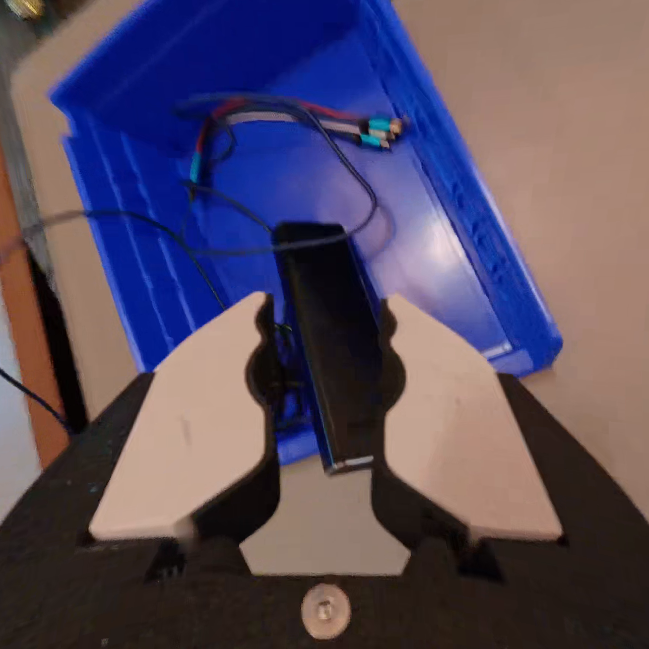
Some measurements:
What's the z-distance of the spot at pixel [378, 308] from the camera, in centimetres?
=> Around 29.6 centimetres.
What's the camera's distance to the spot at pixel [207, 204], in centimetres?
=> Depth: 35.5 centimetres.
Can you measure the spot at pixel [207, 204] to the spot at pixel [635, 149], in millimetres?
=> The distance is about 309 millimetres.
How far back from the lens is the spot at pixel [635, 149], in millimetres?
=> Close to 244 millimetres.
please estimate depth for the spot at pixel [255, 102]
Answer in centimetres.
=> Maybe 32.9 centimetres.
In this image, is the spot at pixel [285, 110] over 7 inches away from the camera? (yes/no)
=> Yes.
